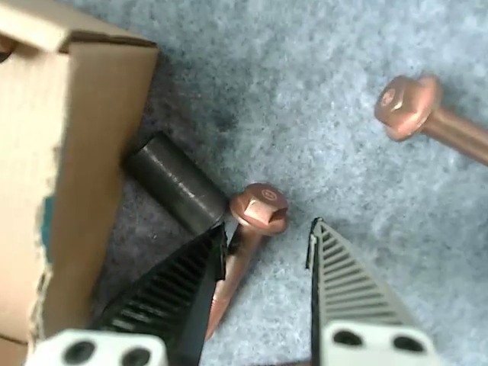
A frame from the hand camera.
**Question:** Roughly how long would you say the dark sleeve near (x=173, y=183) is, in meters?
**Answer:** It's about 0.03 meters long.

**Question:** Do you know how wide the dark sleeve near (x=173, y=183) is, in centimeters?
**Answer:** I'd estimate 2 centimeters.

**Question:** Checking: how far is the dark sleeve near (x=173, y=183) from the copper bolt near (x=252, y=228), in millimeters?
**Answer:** They're about 30 millimeters apart.

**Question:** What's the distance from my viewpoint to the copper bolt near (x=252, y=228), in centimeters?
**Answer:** 11 centimeters from the camera.

